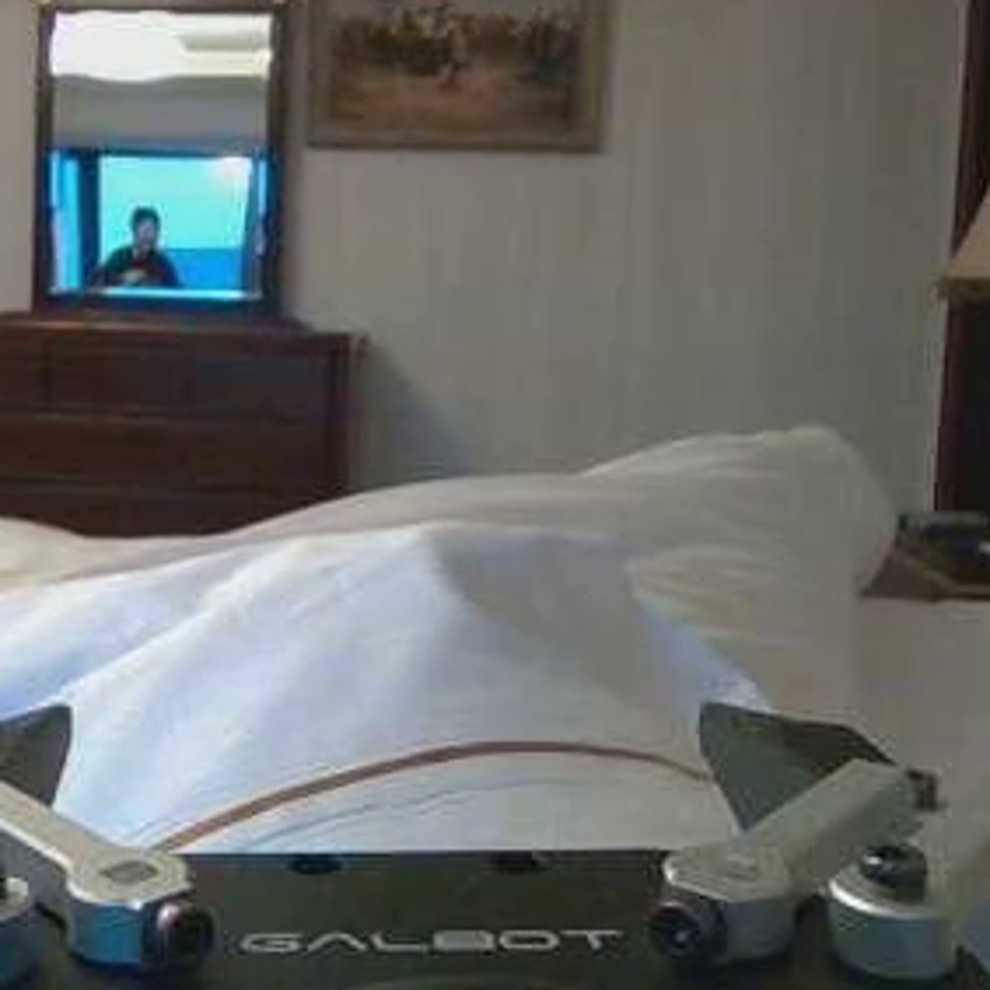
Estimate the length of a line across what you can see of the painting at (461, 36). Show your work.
True size ≈ 75.8 cm
Opposite edges: (313, 36), (603, 36)
Size in pixels = 603 - 313 = 290 px
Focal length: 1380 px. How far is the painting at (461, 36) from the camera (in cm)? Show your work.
Distance from the camera = focal length · true size / size in pixels = 1380 · 75.8 / 290 = 360.7 cm
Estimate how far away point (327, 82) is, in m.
3.660
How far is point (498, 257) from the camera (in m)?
3.652
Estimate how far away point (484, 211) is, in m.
3.648
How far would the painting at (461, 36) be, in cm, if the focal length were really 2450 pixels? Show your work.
Distance from the camera = focal length · true size / size in pixels = 2450 · 75.8 / 290 = 640.4 cm
